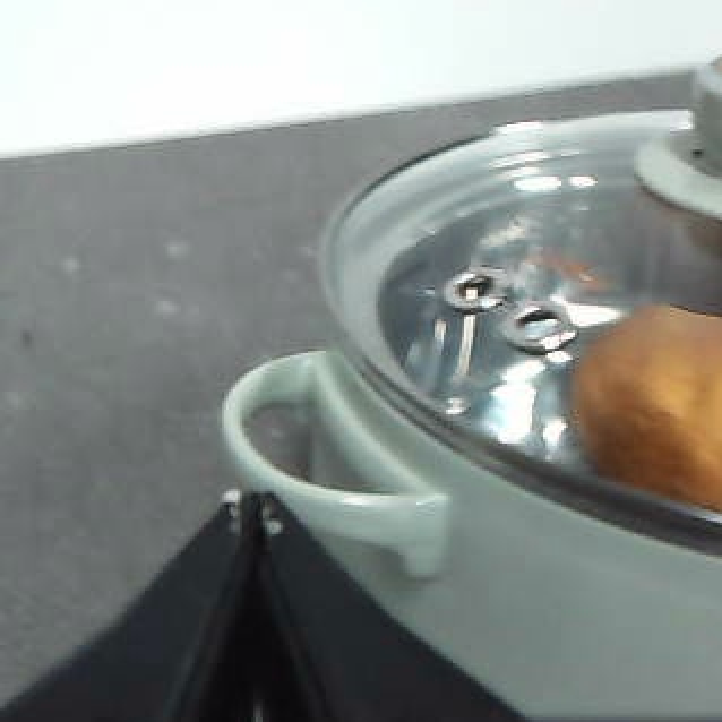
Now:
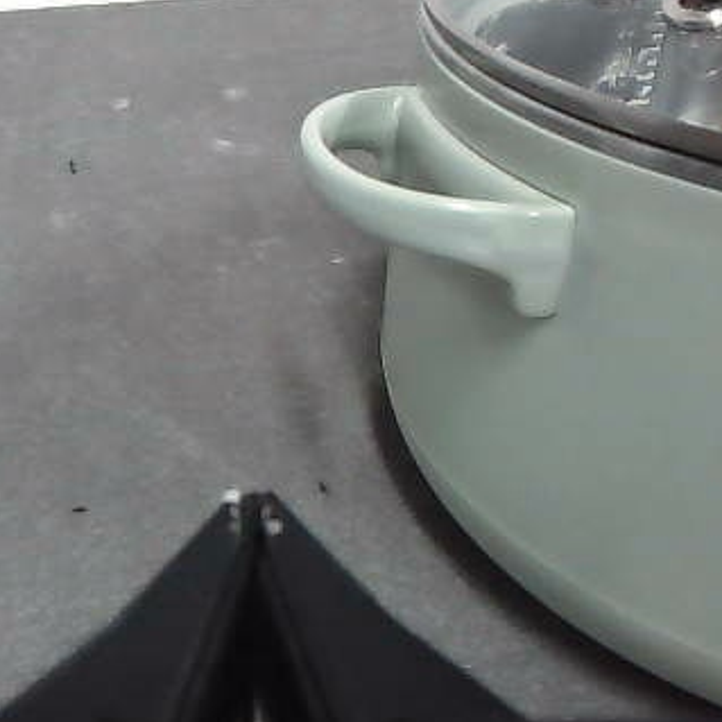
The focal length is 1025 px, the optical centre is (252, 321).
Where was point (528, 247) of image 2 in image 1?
[413, 529]
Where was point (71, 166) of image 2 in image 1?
[25, 338]
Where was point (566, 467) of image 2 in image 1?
hidden
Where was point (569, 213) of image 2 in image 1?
[445, 502]
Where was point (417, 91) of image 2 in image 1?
[322, 359]
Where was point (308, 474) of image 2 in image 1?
hidden
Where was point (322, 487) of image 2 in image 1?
hidden
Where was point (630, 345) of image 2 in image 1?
[500, 611]
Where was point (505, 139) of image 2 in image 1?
[391, 429]
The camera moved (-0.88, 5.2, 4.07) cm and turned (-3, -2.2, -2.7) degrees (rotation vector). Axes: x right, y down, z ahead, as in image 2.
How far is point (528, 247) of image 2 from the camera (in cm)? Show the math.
Same point in image 1: (413, 529)
Lens distortion: small
Corrected for the turn = (413, 529) rotated by (3, 2.2, 2.7) degrees = (443, 483)
Shift in y = 483 - 247 = 236 px
Pixels from centre = 483 - 321 = 162 px
Depth = (focal length × move down - pixels from centre × move ahead) / shift = (1025 × 5.2 - 162 × 4.07) / 236 = (5330 - 659.34) / 236 = 4670.66 / 236 = 19.8 cm
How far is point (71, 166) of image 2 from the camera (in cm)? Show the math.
Same point in image 1: (25, 338)
Lens distortion: small
Corrected for the turn = (25, 338) rotated by (3, 2.2, 2.7) degrees = (67, 275)
Shift in y = 275 - 166 = 109 px
Pixels from centre = 275 - 321 = -46 px
Depth = (focal length × move down - pixels from centre × move ahead) / shift = (1025 × 5.2 - (-46) × 4.07) / 109 = (5330 - (-187.22)) / 109 = 5517.22 / 109 = 50.6 cm
